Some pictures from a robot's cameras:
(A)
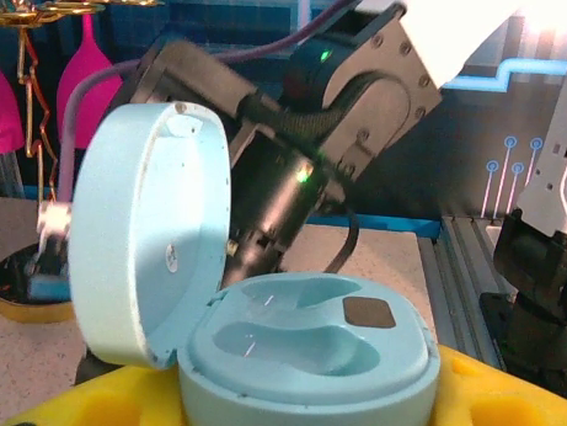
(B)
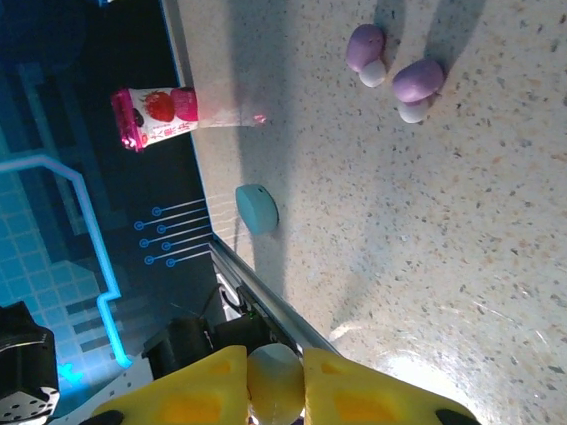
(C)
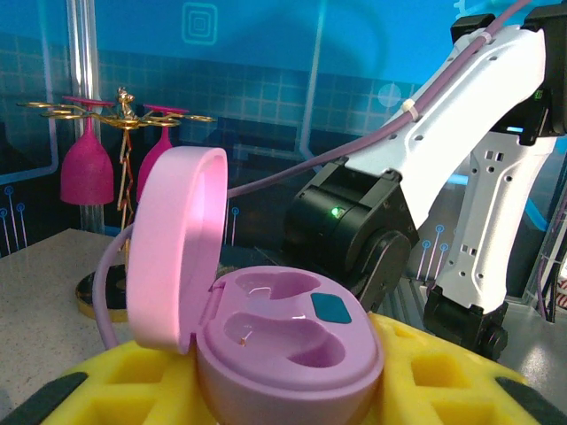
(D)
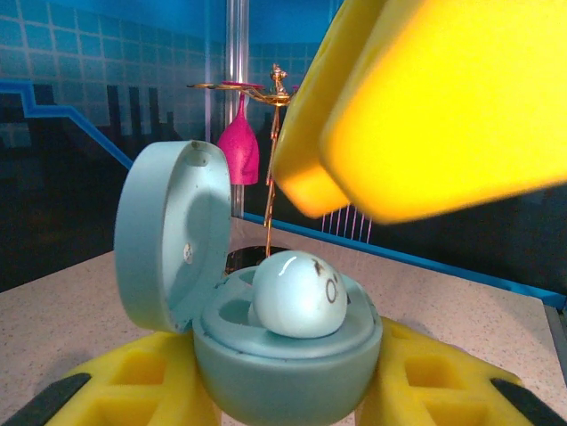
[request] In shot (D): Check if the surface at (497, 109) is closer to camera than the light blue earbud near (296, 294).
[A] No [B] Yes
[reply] B
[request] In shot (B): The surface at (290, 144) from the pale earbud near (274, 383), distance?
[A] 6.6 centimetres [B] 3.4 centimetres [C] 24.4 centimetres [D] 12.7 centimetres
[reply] C
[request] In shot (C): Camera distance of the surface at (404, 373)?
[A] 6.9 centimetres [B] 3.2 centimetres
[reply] A
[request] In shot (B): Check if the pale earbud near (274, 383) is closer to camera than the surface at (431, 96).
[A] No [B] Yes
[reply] B
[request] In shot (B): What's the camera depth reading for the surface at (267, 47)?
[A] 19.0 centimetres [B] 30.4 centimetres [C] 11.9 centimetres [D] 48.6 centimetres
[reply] B
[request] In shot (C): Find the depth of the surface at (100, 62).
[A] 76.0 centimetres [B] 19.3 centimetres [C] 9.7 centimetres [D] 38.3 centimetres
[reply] A
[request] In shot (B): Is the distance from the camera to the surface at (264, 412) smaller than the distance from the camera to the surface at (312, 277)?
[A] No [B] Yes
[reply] B
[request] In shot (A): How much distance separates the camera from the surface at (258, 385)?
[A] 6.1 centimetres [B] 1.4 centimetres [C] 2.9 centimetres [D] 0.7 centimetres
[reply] A
